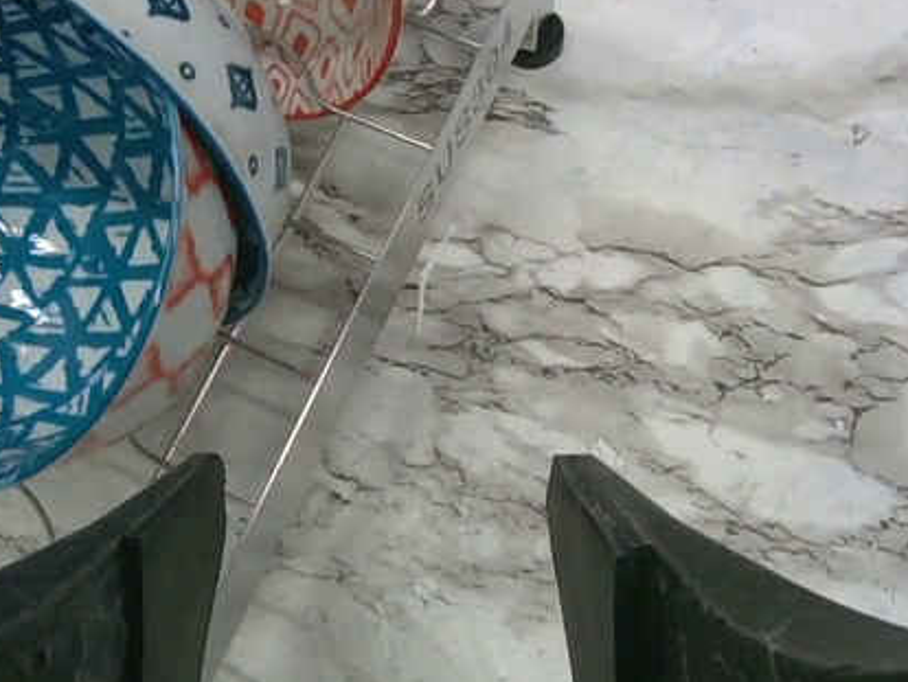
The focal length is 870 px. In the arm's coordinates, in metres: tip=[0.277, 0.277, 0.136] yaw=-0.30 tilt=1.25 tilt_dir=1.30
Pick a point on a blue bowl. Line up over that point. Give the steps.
Blue bowl: pixel (7, 251)
Where the gripper would land: (440, 566)
Error right in the image ≈ -0.115 m
Error up in the image ≈ 0.082 m
Image right, in the arm's axes = (cos(yaw), sin(yaw)) = (cos(-0.30), sin(-0.30)) = (0.955, -0.296)
Image up, in the arm's axes = (-sin(yaw), cos(yaw)) = (0.296, 0.955)
Move = error right × image right + error up × image up = -0.115 × (0.955, -0.296) + 0.082 × (0.296, 0.955) = (-0.086, 0.112) m
Goal = tip + move = (0.277, 0.277) + (-0.086, 0.112) = (0.191, 0.389) m
Length of the move = √((-0.086)² + 0.112²) = 0.141 m
Lined up already (within 0.02 m)? 0.141 ≥ 0.02, so no
